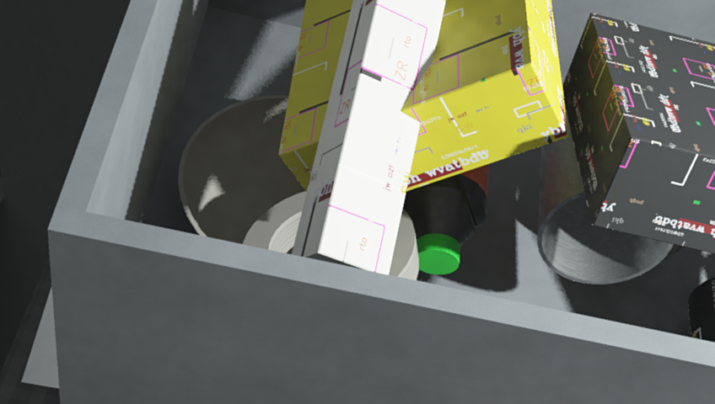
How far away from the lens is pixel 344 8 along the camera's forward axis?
2.300 feet

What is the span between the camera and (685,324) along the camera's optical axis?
0.784m

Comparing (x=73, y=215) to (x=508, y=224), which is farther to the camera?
(x=508, y=224)

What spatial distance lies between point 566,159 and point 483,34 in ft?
0.424

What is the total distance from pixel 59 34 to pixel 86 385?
1.302 m

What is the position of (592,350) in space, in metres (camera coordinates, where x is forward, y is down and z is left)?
(0.503, 0.072, -0.114)

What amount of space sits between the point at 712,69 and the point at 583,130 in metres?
0.096

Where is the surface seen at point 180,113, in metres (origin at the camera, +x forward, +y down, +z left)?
(0.805, -0.069, 0.137)

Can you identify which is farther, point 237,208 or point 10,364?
point 237,208

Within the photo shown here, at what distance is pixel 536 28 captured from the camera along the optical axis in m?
0.608

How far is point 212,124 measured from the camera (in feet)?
2.467

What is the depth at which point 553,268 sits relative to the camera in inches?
27.45

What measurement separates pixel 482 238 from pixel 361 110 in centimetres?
25.0

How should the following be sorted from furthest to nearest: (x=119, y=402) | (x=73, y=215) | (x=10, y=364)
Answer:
(x=10, y=364), (x=119, y=402), (x=73, y=215)

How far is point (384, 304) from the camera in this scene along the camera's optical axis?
0.491 m

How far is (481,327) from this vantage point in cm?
49.8

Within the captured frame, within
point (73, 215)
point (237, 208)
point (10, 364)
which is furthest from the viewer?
point (237, 208)

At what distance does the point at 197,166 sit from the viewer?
74.5 centimetres

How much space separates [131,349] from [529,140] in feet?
0.827

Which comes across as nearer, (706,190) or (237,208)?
(706,190)

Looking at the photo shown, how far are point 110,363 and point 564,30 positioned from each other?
1.563 ft

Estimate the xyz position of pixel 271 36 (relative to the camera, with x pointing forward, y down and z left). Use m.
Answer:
(0.872, -0.139, 0.073)

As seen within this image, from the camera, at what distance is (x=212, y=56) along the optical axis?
2.774 feet
